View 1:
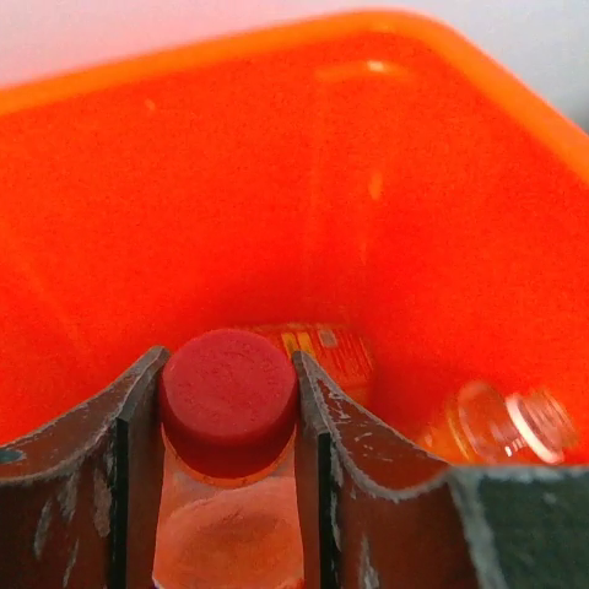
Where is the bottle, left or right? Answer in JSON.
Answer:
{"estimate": "right"}
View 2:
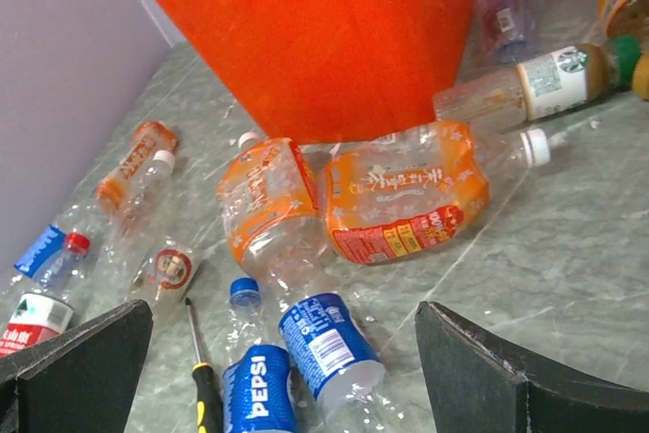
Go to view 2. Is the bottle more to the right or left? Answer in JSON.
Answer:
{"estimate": "right"}
